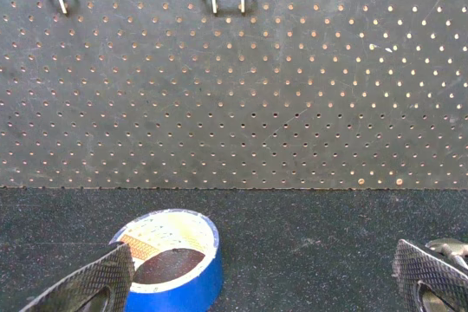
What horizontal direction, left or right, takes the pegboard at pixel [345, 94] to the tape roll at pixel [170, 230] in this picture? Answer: left
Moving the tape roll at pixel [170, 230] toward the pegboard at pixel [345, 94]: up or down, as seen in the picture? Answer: up
